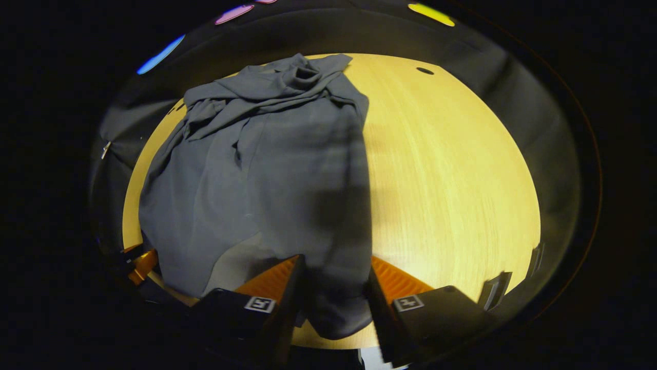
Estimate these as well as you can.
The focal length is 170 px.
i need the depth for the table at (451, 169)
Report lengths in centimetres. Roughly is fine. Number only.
16
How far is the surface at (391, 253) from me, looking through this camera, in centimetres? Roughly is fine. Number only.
13
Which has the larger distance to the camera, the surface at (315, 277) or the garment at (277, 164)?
garment at (277, 164)
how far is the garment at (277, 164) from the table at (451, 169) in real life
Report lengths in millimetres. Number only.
208
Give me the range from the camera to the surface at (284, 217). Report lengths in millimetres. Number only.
152
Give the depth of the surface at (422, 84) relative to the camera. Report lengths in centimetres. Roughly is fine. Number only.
24
